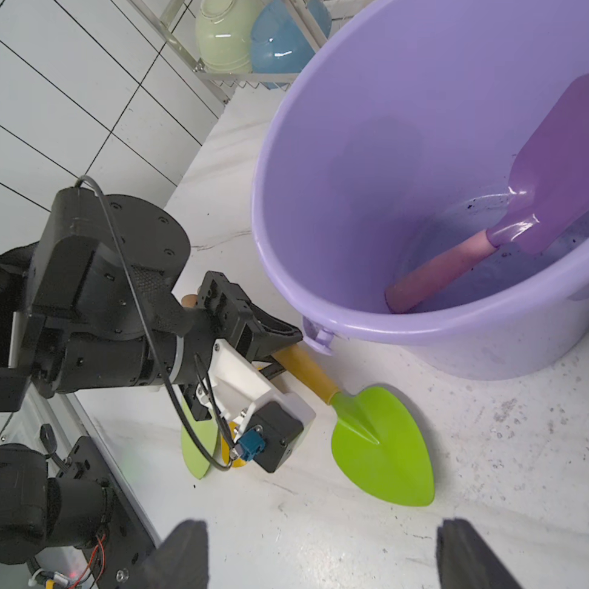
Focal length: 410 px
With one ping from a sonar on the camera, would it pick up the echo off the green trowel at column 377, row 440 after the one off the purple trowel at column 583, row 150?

yes

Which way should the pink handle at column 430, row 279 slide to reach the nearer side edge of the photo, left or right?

right

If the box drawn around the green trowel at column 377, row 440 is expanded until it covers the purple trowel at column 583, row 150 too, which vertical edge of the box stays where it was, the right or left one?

left

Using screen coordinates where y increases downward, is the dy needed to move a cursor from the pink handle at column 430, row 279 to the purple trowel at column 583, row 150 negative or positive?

negative

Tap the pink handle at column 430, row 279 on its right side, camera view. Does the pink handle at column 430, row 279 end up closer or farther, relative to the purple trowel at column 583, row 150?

farther

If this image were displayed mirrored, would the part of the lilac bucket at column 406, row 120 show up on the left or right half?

left

